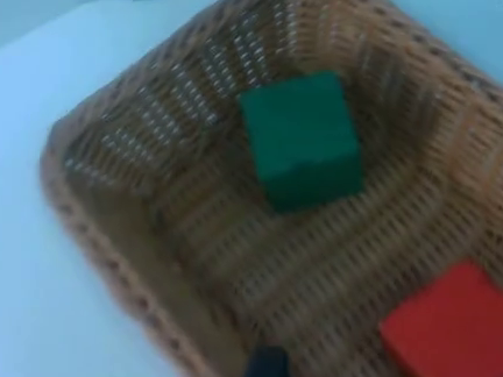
- If we want the red cube at (x=460, y=336) and the green cube at (x=305, y=148) less likely to touch, which way should the green cube at (x=305, y=148) be nudged sideways in the picture, left or right?
- left
- If you scatter-plot the objects' pixel coordinates on matplotlib's default y-up axes without inverting them, which of the green cube at (x=305, y=148) or the red cube at (x=460, y=336) is plotted lower?
- the green cube
- If an object sitting exactly at the photo's centre swapped places with the red cube at (x=460, y=336), which way would the red cube at (x=460, y=336) move, left or right?
- left
- If the picture were flipped upside down, would the red cube at (x=460, y=336) be below the green cube at (x=305, y=148)?
- no
